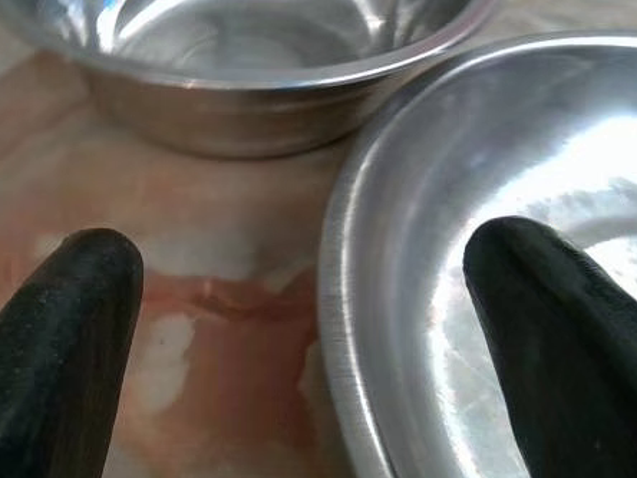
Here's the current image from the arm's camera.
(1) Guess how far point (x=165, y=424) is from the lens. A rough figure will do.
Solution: Seen from the camera, point (x=165, y=424) lies at a depth of 12 centimetres.
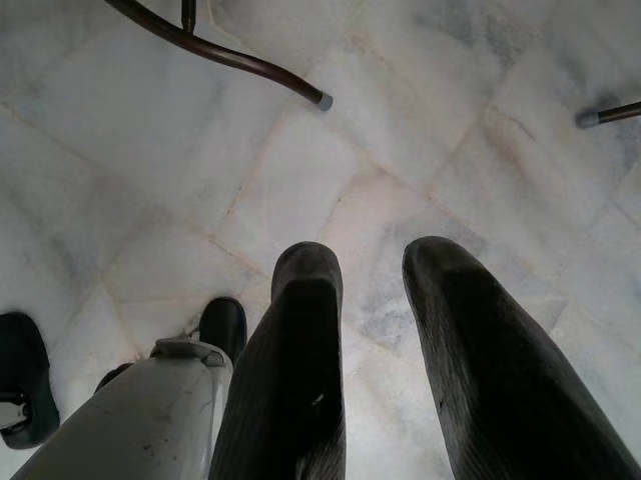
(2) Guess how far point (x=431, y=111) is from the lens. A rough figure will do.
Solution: Seen from the camera, point (x=431, y=111) lies at a depth of 69 centimetres.
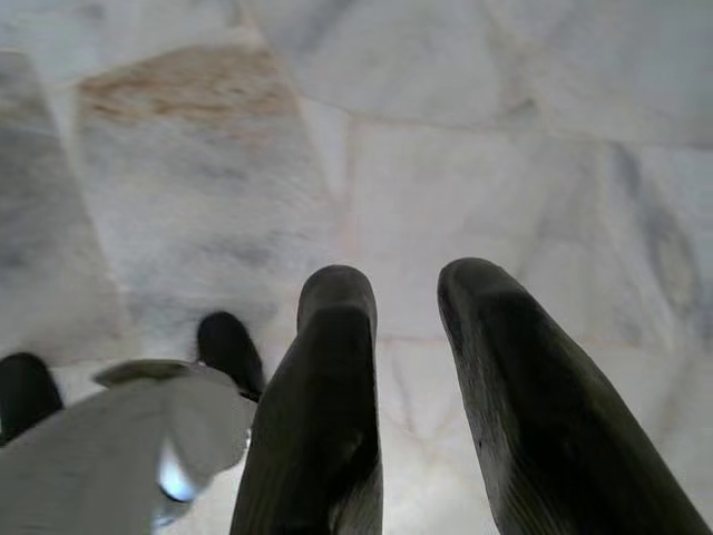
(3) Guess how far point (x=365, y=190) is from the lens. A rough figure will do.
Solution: Seen from the camera, point (x=365, y=190) lies at a depth of 66 centimetres.
